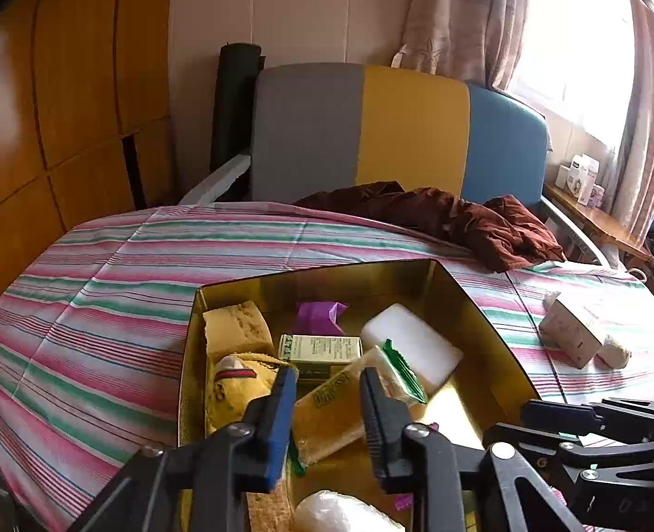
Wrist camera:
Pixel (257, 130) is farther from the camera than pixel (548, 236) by 0.30 m.
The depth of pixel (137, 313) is 0.31 m.
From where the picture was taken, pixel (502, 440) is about 0.10 m away.
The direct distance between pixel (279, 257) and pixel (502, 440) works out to 0.36 m.
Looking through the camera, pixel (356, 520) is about 0.12 m away.
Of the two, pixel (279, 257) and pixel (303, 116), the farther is pixel (303, 116).
